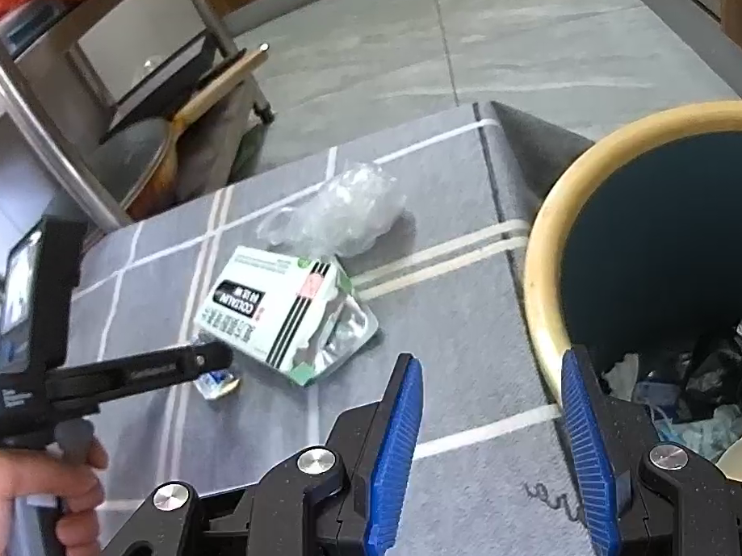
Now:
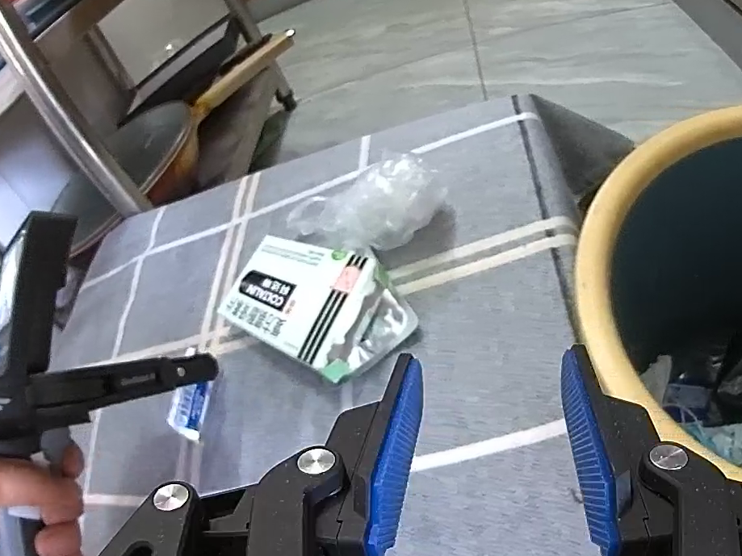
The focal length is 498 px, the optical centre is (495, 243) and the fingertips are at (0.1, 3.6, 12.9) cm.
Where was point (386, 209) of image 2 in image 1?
[347, 218]
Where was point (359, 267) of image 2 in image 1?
[322, 274]
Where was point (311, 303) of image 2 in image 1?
[278, 309]
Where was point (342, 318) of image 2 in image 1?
[306, 323]
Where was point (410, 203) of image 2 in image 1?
[369, 211]
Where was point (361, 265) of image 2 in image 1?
[324, 272]
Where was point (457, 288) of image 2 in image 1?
[415, 292]
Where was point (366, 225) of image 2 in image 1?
[329, 234]
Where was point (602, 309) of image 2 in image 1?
[550, 307]
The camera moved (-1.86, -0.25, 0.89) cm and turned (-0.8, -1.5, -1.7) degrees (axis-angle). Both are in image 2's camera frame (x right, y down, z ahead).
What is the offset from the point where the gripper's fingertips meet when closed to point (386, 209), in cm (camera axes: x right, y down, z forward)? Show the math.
In image 1: (347, 218)
Lens distortion: too large to triangulate
Estimated depth ≈ 30.0 cm
Right of the camera = (x − centre x) × depth / focal length = (386 − 495) × 30.0 / 498 = -6.6 cm
Down from the camera = (y − centre y) × depth / focal length = (209 − 243) × 30.0 / 498 = -2.0 cm
Offset = (right, down, depth) − fingertips = (-6.6, -2.0, 30.0) − (0.1, 3.6, 12.9) = (-6.7, -5.6, 17.1) cm
If I closed now, would that point be between the fingertips? no
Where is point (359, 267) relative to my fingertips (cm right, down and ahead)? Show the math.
In image 1: (322, 274)
Lens distortion: too large to triangulate
Estimated depth ≈ 27.8 cm
Right of the camera ≈ -7.8 cm
Down from the camera ≈ 1.4 cm
Offset = (right, down, depth) − fingertips = (-7.8, 1.4, 27.8) − (0.1, 3.6, 12.9) = (-7.9, -2.2, 14.9) cm
If I closed now, would that point be between the fingertips? no
